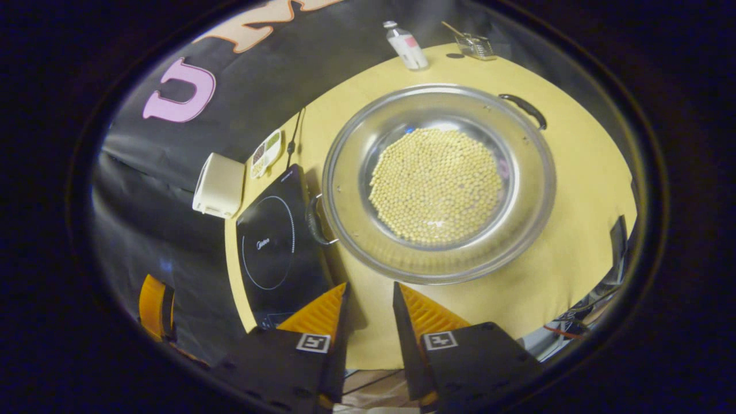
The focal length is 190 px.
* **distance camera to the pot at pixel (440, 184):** 0.243 metres
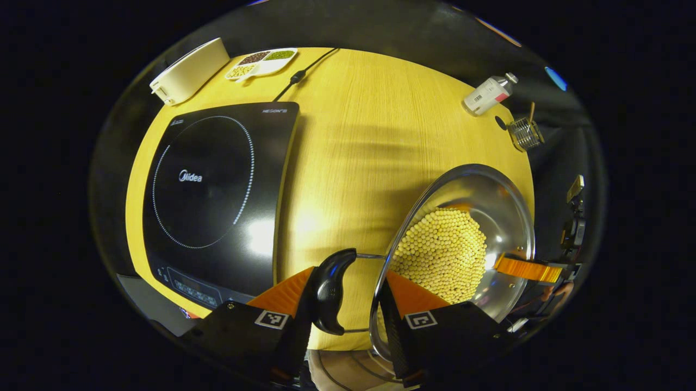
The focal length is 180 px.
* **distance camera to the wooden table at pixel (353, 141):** 0.202 metres
